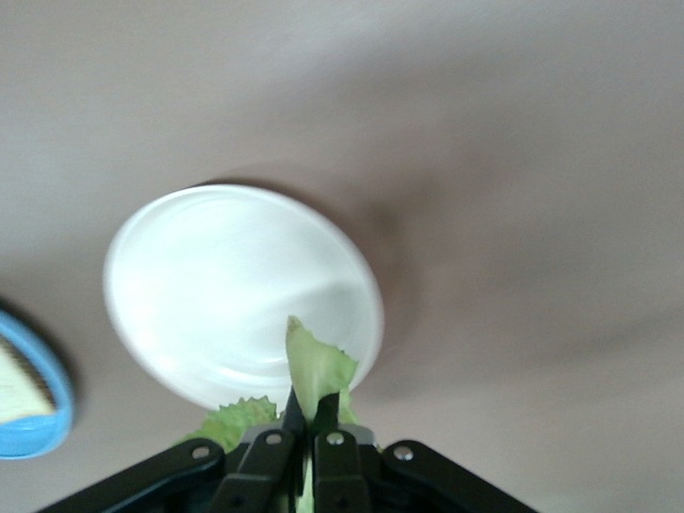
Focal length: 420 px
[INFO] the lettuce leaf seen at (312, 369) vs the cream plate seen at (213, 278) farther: The cream plate.
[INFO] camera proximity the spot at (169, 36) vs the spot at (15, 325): The spot at (169, 36).
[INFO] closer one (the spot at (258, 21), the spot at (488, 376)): The spot at (258, 21).
